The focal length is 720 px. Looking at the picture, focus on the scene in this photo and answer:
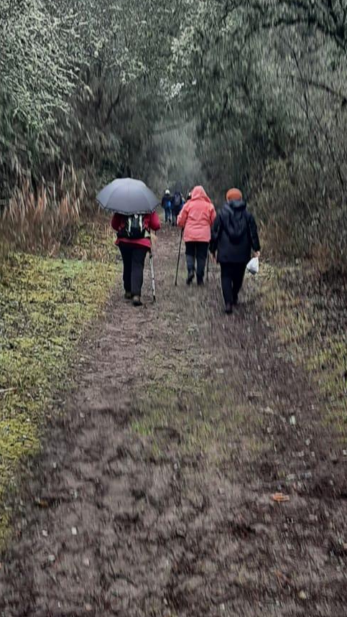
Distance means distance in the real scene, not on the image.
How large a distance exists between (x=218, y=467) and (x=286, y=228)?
11419 mm

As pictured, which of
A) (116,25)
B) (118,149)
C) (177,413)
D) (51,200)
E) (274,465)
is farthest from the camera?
(118,149)

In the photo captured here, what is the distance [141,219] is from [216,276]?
13.2ft

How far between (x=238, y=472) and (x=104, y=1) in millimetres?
20783

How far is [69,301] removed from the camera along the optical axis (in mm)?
11455

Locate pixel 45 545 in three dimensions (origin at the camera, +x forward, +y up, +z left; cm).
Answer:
(458, -150, 81)

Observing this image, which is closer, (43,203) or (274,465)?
(274,465)

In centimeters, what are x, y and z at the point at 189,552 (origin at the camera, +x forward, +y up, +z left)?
(450, -153, -10)

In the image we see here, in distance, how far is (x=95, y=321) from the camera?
34.3 ft

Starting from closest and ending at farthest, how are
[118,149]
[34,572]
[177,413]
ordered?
[34,572] → [177,413] → [118,149]

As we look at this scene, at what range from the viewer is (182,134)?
47834mm

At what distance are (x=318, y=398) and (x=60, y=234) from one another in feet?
35.6

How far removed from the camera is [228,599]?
158 inches

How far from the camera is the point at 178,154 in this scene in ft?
168

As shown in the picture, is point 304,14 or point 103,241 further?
point 103,241

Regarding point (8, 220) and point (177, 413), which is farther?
point (8, 220)

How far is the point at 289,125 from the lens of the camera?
17.1 metres

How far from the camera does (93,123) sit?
2616cm

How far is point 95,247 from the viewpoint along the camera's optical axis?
58.5 ft

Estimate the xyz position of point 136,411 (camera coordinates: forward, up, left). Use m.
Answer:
(6.91, -0.99, 0.35)

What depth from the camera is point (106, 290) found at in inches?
501

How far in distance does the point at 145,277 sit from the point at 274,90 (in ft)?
17.1

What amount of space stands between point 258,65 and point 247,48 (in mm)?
1815
